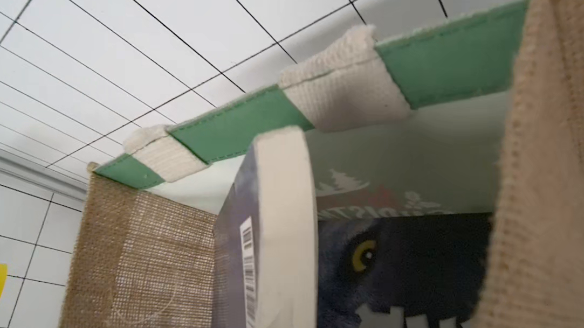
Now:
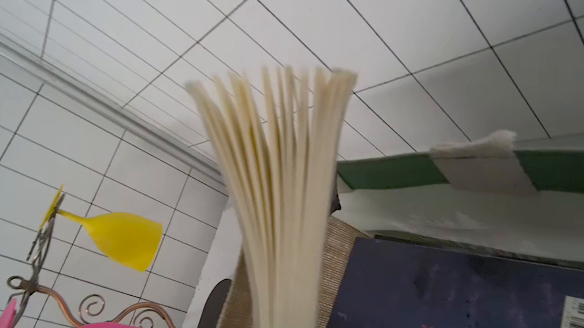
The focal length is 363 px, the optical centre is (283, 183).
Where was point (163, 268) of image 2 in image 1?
[24, 319]
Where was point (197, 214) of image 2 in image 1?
[65, 245]
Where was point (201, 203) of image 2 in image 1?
[71, 232]
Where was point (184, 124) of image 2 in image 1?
[32, 138]
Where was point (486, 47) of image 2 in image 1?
[346, 3]
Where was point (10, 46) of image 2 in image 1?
out of view
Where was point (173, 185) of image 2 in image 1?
[31, 216]
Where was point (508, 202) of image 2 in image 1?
[382, 139]
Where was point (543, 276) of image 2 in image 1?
[432, 230]
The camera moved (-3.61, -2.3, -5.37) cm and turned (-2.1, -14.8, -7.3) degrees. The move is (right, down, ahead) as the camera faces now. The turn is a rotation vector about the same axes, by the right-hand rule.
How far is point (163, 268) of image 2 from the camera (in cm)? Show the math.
Match in image 1: (24, 319)
Lens distortion: small, but non-square pixels can throw off triangulation
Estimated depth ≈ 83.4 cm
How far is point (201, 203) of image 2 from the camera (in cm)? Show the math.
Match in image 1: (71, 232)
Lens distortion: small
With the camera's turn undone = (71, 232) rotated by (2.1, 14.8, 7.3) degrees = (180, 195)
Disparity in x = 180 − 201 = -21 px
Pixels from centre = 180 − 283 = -103 px
Depth = (focal length × move right − pixels from centre × move ahead) / disparity = (363 × (-3.61) − (-103) × (-5.37)) / (-21) = (-1310.43 − 553.11) / (-21) = -1863.54 / (-21) = 88.7 cm
